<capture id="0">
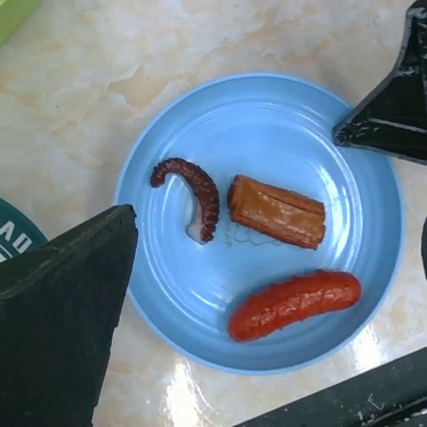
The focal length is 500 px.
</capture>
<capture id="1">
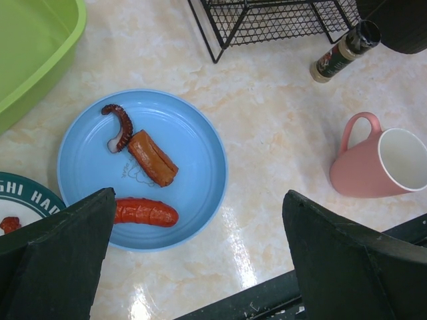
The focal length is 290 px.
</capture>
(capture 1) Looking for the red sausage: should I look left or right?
left

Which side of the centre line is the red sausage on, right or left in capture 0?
right

